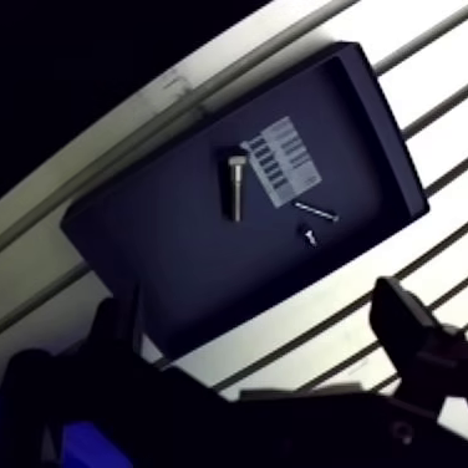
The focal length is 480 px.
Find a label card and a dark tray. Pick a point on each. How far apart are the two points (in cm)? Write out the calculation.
Label card: pixel (284, 159), depth ≈ 29.6 cm
Dark tray: pixel (147, 268), depth ≈ 32.5 cm
Difference in the image plane ≈ 11.3 cm
Depth difference = 32.5 − 29.6 = 2.9 cm
Total distance = √(difference in the image plane² + depth difference²) = √(11.3² + 2.9²) = 11.7 cm
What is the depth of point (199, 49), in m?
0.27
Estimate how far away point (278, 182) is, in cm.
30.2
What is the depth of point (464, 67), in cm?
27.8
